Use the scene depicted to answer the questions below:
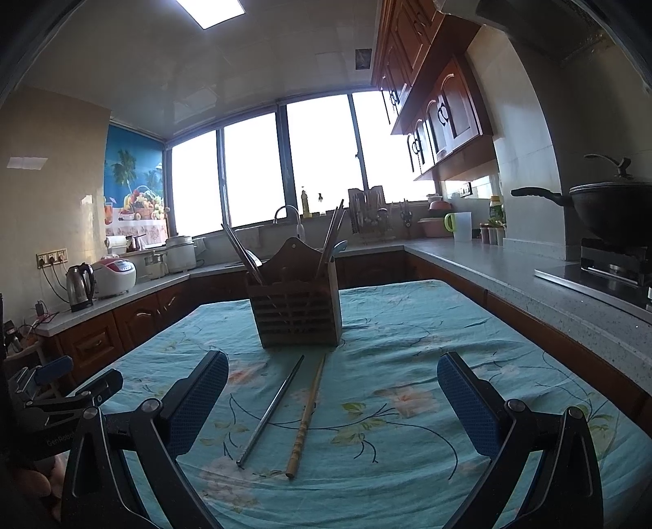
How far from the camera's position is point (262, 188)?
2118 mm

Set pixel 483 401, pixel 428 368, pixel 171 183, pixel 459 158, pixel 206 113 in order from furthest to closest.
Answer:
pixel 171 183
pixel 206 113
pixel 459 158
pixel 428 368
pixel 483 401

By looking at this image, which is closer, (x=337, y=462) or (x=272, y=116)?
(x=337, y=462)

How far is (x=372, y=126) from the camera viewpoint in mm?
1933

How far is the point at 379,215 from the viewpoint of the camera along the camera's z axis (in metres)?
1.696

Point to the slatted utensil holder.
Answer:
(296,309)

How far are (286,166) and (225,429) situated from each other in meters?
2.187

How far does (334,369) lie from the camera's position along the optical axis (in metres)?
0.330

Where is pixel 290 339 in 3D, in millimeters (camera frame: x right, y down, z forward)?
(-70, 104, 420)

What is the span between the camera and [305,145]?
6.615ft

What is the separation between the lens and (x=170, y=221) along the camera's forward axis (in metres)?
2.182

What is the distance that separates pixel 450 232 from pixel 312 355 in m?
1.530

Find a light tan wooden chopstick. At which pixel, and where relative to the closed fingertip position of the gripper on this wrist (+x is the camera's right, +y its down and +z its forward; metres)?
(307, 415), offset (-0.027, 0.107, 0.107)

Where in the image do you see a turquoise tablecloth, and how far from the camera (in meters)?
(408, 326), 0.431 meters

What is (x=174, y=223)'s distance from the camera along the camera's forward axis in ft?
7.218

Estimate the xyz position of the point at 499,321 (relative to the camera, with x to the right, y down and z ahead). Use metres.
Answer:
(0.299, 0.075, 0.371)

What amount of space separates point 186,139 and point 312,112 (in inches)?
53.30

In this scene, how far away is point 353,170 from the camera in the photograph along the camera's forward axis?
6.621 ft

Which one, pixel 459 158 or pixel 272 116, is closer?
pixel 459 158

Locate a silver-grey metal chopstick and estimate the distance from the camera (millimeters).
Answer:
(271,411), 249 millimeters

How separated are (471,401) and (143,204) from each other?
2586 millimetres
